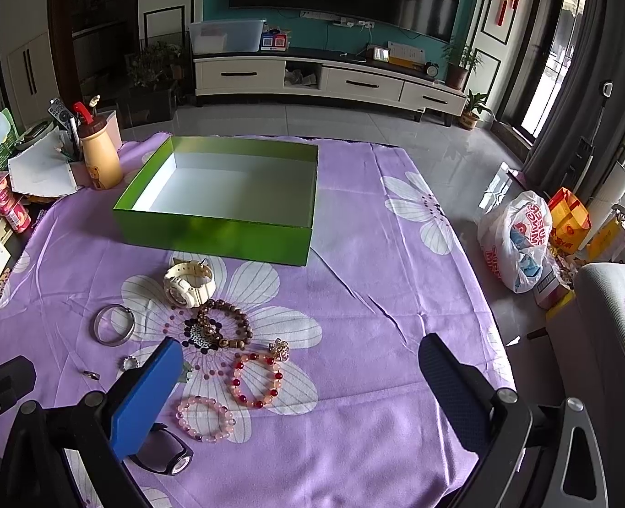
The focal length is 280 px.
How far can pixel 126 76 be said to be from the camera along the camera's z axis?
2.281 metres

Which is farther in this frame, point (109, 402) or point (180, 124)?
point (180, 124)

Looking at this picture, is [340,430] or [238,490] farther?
[340,430]

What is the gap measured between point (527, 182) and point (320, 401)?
2265mm

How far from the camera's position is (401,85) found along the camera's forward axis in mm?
1681

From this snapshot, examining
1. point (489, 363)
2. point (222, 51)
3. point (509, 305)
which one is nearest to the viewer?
point (489, 363)

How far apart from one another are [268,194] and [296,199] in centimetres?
4.9

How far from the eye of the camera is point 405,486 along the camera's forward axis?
0.689ft

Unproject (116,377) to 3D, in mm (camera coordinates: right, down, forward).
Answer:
(-223, 141, 242)

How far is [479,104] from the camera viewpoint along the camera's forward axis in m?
1.998

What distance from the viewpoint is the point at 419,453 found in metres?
0.235

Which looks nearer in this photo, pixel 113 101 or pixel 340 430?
pixel 340 430

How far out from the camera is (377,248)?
16.46 inches

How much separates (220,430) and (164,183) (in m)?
0.412

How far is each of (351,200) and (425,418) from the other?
1.185ft

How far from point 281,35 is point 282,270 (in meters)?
1.791

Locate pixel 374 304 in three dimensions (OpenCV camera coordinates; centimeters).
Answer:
(8.1, 6.5, 35.5)

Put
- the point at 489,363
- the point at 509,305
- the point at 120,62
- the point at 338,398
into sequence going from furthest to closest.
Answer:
the point at 120,62, the point at 509,305, the point at 489,363, the point at 338,398

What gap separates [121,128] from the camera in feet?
4.673

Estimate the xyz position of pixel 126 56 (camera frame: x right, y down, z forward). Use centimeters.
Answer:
(-232.3, -252.8, 231.0)

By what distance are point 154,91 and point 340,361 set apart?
183.3 cm

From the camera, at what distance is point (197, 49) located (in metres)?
1.333

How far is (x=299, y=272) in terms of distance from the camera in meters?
0.373
